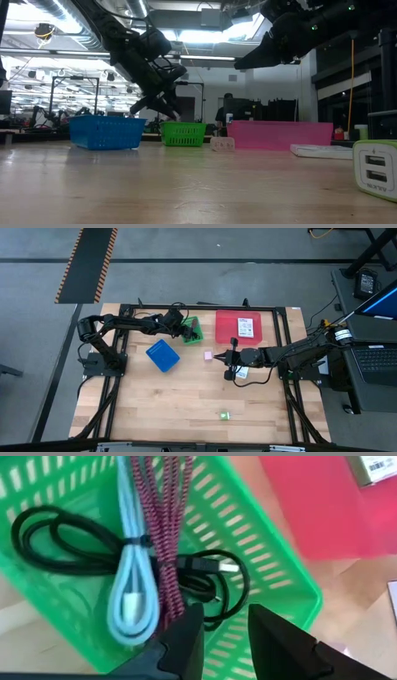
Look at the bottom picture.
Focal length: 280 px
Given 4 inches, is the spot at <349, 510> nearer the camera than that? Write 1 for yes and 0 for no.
0
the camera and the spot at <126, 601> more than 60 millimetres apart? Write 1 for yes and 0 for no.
1
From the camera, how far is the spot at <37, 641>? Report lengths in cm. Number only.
13.5
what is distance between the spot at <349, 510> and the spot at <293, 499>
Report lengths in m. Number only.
0.047
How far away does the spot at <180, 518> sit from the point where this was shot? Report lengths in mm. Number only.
149
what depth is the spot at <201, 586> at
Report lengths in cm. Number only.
17.5
